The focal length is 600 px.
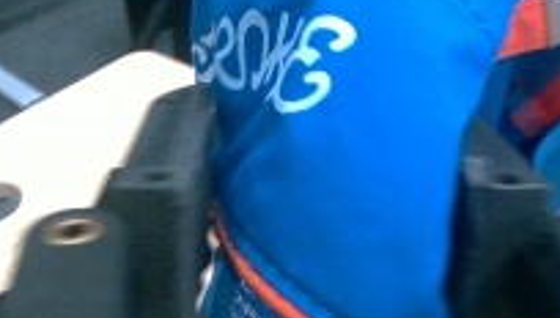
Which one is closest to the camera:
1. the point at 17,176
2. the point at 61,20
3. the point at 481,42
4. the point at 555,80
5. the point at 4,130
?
the point at 481,42

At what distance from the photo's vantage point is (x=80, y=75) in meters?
1.717

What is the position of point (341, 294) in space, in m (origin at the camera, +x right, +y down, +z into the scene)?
(0.010, 0.022, 0.098)

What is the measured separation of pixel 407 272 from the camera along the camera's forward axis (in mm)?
81

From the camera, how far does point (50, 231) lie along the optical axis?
0.235ft

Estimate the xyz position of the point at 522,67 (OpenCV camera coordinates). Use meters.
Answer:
(0.069, -0.026, 0.171)

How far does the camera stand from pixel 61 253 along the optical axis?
67mm

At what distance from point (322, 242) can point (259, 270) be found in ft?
0.042

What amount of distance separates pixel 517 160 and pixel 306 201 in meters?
0.033

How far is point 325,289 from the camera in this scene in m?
0.099

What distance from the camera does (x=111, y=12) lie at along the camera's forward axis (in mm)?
2049

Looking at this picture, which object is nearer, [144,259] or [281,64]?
[144,259]

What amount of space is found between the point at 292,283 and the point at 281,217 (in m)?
0.011

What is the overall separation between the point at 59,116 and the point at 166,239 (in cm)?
51.7

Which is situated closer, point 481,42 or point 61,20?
point 481,42

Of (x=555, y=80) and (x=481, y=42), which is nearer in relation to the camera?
(x=481, y=42)

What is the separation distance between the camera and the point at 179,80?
0.608 meters

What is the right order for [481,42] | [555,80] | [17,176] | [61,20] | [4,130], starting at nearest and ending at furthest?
[481,42] → [555,80] → [17,176] → [4,130] → [61,20]

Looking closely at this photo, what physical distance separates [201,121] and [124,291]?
0.116 feet

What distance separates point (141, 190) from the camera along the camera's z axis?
0.076 metres

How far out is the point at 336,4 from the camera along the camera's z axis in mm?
98

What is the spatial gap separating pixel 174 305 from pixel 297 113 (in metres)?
0.037

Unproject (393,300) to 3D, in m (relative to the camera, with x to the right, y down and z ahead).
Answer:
(0.015, 0.019, 0.081)
